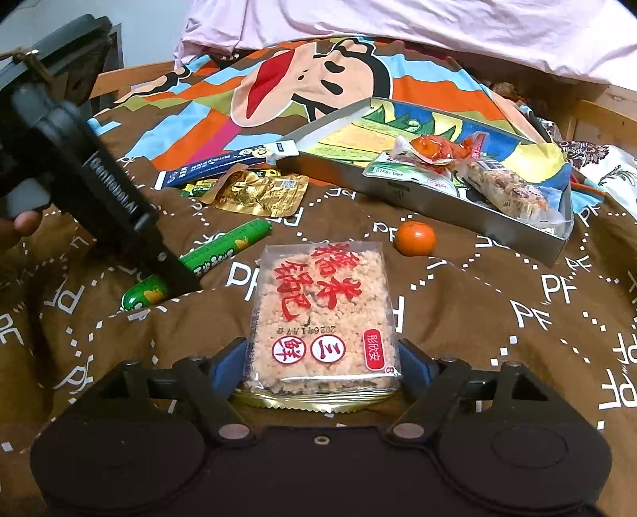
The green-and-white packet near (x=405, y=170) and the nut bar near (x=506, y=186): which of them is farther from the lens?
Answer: green-and-white packet
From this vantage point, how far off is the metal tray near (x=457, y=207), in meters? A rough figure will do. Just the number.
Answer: 0.23
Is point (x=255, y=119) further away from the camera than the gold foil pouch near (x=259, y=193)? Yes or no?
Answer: yes
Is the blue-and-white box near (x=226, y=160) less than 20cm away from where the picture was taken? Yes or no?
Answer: no
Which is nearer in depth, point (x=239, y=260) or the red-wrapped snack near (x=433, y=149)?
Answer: point (x=239, y=260)
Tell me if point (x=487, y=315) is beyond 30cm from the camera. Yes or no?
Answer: no
